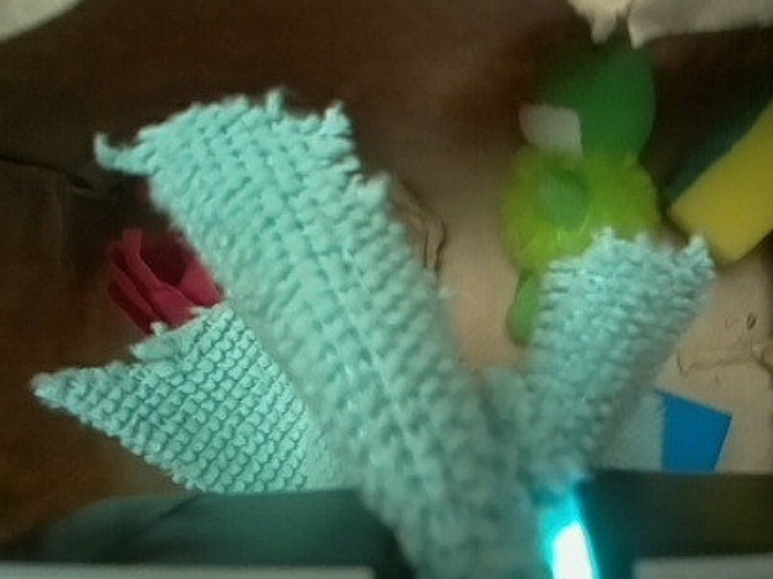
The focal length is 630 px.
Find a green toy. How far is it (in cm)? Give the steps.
Pixel: (580, 185)
Edge pixels: (505, 193), (655, 189)
Size in the image = √((655 − 505)² + (193 − 189)²) = 150 px
Real size ≈ 4.1 cm
Distance = focal length × real size / size in the image = 630 × 4.1 / 150 = 17.2 cm
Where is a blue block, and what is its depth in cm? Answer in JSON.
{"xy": [694, 428], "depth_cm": 17.7}
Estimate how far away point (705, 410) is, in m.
0.177
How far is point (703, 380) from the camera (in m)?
0.195
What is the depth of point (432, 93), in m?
0.189
